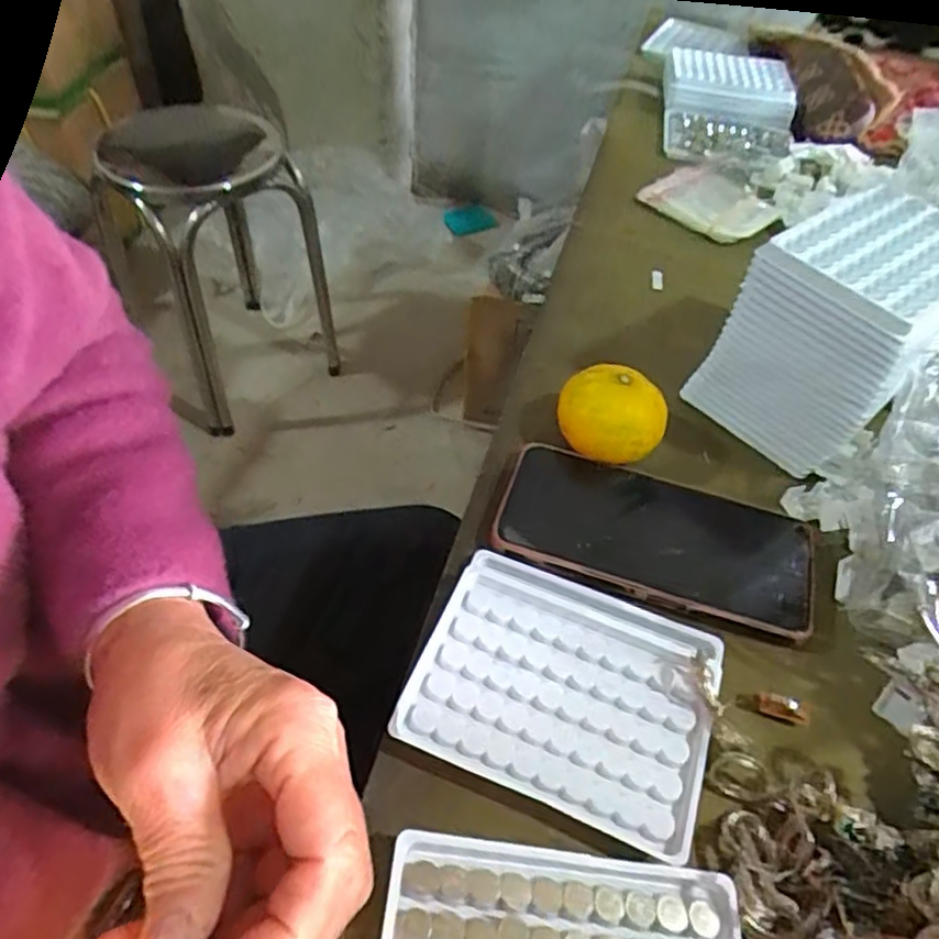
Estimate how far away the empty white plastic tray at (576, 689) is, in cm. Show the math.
Endpoints: (425, 643), (705, 770)
Real span: about 14.4 cm
Span in pixels = sqrt((705 - 425)^2 + (770 - 643)^2) = 307 px
Focal length: about 700 px
Depth = focal length * real span / span in pixels = 700 * 14.4 / 307 = 32.8 cm
